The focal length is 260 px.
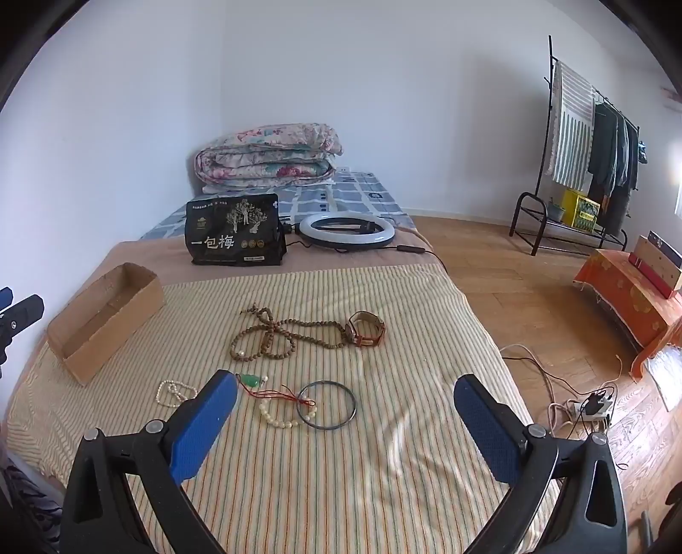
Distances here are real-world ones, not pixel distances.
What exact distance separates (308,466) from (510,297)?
117.8 centimetres

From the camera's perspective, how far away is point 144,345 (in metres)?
0.343

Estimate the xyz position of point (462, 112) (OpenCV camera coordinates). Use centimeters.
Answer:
(83.7, -128.4, 136.3)

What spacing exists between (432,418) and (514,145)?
215.4cm

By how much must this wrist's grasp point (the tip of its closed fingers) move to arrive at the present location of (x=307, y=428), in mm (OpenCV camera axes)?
(-41, 114, 141)

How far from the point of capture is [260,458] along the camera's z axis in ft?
0.766

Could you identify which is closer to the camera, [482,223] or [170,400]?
[170,400]

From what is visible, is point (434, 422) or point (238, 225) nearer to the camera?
point (434, 422)

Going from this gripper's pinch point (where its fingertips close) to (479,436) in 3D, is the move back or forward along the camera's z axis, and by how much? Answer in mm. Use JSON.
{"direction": "back", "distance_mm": 53}

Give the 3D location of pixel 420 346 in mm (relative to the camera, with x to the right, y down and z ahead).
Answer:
(116, 75, 377)

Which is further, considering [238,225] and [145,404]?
[238,225]

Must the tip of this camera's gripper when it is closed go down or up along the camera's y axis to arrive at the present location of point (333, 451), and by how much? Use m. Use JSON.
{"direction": "down", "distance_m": 0.130}

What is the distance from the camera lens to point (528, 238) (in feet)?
5.353

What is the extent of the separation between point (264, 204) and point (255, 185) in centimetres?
81.7

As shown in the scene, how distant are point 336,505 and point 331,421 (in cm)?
10.2

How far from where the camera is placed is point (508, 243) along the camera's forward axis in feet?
5.161

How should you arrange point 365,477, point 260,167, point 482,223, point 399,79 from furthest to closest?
1. point 482,223
2. point 399,79
3. point 260,167
4. point 365,477

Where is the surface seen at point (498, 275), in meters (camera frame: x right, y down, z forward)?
(0.817, -0.106, 1.202)

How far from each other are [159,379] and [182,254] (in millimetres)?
415

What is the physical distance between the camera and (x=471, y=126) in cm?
142.0

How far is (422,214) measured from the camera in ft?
6.038

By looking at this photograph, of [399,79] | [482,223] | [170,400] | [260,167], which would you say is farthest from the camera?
[482,223]

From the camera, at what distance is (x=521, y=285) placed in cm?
114.0

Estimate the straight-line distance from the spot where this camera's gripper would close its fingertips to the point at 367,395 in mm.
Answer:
199

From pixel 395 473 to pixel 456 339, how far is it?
0.234 m

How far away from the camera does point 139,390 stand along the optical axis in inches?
10.89

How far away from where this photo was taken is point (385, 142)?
4.981 ft
